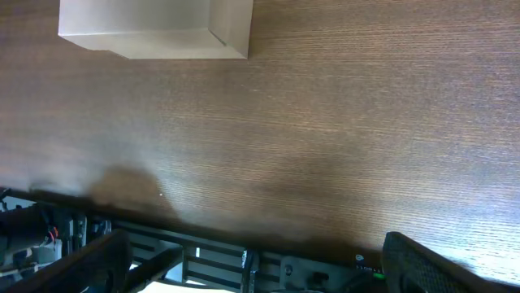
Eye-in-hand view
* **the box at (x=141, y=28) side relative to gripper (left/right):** left
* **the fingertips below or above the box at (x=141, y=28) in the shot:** below
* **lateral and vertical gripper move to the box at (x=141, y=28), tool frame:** left by 0.12 m / up by 0.07 m
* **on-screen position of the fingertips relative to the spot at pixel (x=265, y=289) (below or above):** above
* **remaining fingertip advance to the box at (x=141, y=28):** 0.21 m
